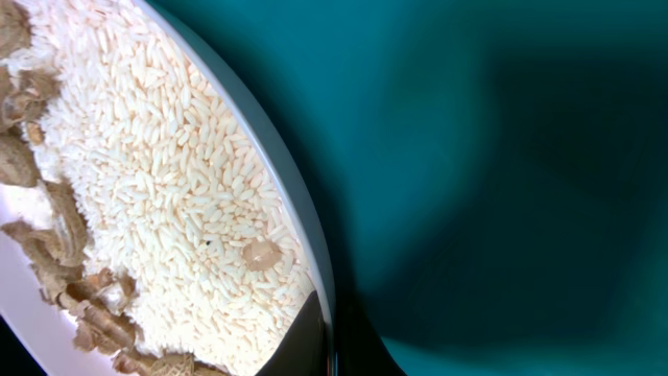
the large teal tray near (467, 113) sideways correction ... right by 0.03 metres
